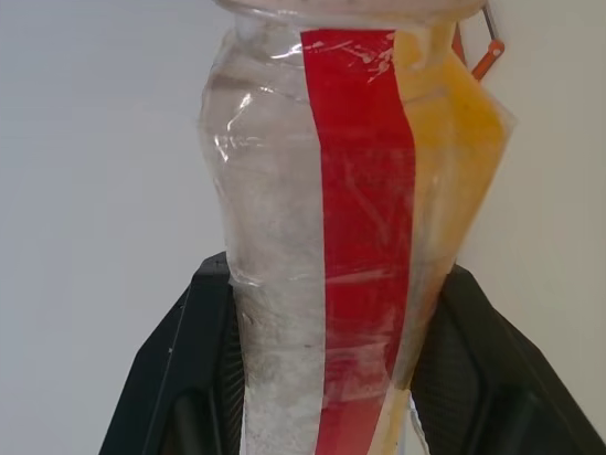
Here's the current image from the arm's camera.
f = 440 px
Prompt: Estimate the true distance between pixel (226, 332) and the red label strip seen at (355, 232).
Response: 2.5 cm

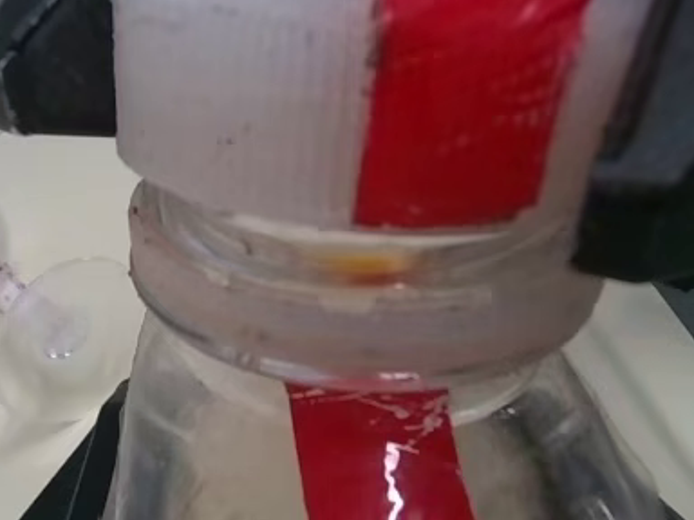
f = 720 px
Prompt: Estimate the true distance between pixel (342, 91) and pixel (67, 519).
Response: 4.5 cm

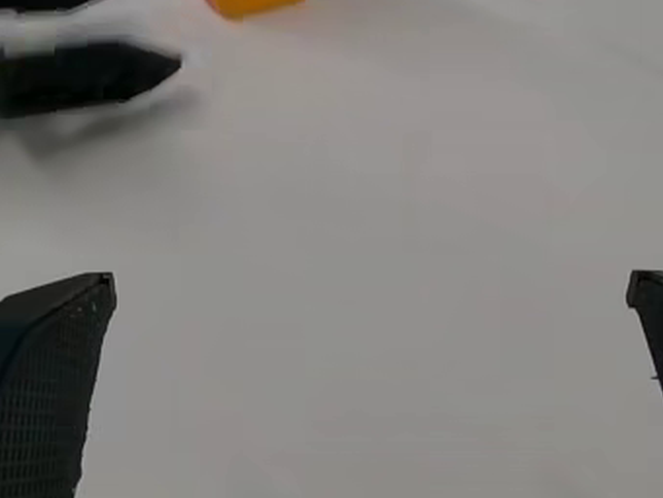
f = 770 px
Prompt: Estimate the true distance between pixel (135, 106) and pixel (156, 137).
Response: 2.6 cm

